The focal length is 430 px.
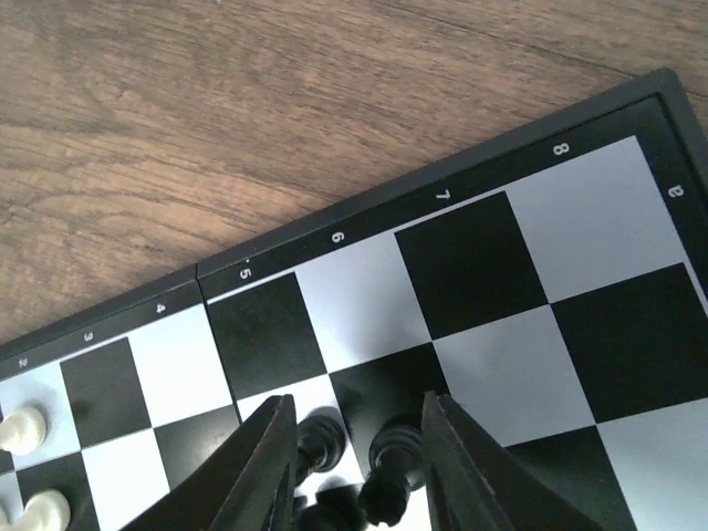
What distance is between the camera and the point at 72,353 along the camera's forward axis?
0.151m

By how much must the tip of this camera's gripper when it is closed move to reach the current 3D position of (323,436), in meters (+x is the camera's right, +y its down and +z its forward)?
(-0.009, 0.013, 0.023)

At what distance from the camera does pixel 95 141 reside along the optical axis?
17.1 cm

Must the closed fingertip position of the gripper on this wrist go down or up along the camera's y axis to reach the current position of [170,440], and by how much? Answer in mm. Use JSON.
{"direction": "down", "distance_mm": 23}

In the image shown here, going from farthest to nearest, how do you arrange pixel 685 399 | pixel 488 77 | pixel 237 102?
1. pixel 237 102
2. pixel 488 77
3. pixel 685 399

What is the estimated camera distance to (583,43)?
0.124 metres

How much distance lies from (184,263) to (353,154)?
0.074m

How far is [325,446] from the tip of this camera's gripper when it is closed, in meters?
0.029

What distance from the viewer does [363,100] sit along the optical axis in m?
0.142

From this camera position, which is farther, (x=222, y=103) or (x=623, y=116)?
(x=222, y=103)

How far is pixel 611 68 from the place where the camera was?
0.401ft

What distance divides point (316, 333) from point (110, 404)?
0.080 meters

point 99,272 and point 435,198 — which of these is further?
point 99,272

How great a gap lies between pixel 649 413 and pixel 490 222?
60 mm

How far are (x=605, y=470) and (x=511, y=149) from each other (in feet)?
0.276

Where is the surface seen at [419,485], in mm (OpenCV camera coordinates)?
(18, 58, 113)

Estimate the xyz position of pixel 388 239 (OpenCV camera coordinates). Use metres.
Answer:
(0.010, -0.007, 0.122)

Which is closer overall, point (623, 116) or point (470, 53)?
point (623, 116)

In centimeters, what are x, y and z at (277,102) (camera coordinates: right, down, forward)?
(-2.6, -5.7, 15.0)

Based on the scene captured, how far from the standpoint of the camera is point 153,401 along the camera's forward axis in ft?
0.463

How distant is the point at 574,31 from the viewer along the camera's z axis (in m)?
0.125

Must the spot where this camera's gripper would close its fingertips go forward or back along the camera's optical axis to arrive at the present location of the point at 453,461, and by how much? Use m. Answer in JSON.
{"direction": "back", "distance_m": 0.021}

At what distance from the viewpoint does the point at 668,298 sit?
10.3 cm

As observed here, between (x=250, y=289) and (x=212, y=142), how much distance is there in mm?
61

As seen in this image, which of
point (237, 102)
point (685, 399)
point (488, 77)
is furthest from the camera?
point (237, 102)

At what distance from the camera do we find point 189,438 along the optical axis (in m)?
0.137

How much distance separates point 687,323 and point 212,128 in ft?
0.509
